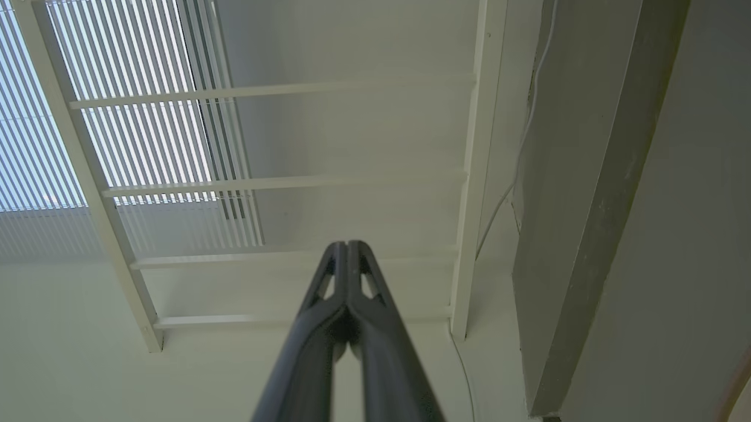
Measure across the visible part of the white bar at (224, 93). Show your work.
True size ≈ 78.6 cm
Edge pixels: (69, 103), (474, 77)
Size in pixels = √((474 - 69)² + (103 - 77)²) = 406 px
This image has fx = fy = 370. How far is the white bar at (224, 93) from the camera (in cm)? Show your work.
Distance = focal length × true size / size in pixels = 370 × 78.6 / 406 = 71.6 cm
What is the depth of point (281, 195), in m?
1.033
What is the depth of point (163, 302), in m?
1.032
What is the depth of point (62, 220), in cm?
111.9
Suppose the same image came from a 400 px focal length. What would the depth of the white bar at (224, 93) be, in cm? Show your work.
Distance = focal length × true size / size in pixels = 400 × 78.6 / 406 = 77.4 cm
